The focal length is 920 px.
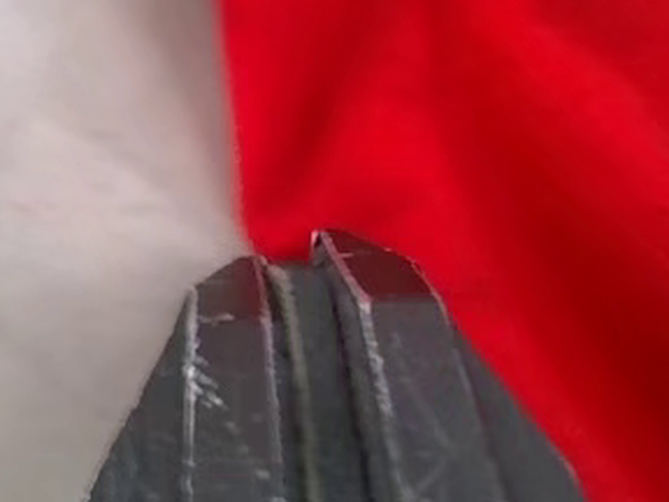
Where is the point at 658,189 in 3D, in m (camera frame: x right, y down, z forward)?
(0.033, -0.006, 0.101)

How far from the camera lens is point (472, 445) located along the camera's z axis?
6.4 cm

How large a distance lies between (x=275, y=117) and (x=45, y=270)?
29 mm

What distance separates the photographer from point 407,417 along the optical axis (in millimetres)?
65

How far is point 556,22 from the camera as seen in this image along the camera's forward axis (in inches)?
4.22

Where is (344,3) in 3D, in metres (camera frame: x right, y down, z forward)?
(0.001, -0.026, 0.097)

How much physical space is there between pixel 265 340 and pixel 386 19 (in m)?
0.047

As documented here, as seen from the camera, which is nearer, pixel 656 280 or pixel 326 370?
pixel 326 370

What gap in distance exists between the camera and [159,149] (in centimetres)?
10.1

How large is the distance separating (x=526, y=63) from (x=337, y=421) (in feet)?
0.177

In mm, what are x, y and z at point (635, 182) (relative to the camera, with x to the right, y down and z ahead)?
(31, -7, 101)

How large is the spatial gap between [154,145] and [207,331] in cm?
3.6

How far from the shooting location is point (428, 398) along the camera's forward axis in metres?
0.067

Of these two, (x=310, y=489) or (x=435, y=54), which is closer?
(x=310, y=489)

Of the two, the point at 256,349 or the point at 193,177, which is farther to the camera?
the point at 193,177

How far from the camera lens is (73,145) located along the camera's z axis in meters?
0.097

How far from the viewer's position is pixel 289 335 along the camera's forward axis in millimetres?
74

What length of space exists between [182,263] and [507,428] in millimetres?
44

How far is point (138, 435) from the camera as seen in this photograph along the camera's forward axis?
66 millimetres

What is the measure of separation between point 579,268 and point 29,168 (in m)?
0.059

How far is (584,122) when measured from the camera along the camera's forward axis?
0.103 metres
